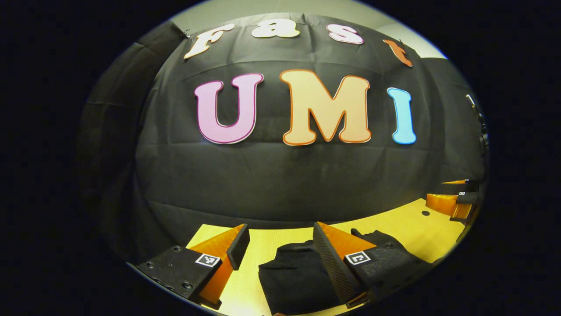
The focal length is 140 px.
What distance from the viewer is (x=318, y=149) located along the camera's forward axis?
453 mm

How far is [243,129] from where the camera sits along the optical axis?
1.471 feet

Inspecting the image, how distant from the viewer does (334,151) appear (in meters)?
0.452

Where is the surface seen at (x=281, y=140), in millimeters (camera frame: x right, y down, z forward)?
(1, -72, 450)

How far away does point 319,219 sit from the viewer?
1.612 feet

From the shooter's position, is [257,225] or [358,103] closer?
[358,103]

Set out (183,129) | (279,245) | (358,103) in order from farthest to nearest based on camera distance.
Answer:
(183,129) > (358,103) > (279,245)

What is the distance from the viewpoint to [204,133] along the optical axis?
46.0cm

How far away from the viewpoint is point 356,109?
41.0 cm

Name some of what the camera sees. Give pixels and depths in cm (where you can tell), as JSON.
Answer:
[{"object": "table", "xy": [263, 239], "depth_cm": 35.0}, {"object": "folded garment", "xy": [294, 276]}]

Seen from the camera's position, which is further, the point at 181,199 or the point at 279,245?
the point at 181,199

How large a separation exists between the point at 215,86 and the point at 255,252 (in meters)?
0.654

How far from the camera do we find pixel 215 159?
466 mm

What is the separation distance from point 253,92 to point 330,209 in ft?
1.846

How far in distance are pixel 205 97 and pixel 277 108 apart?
0.982 ft

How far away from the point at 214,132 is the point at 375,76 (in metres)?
0.712

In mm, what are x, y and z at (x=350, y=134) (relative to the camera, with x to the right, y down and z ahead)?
(246, -102, 437)

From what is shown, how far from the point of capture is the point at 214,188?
0.474 metres
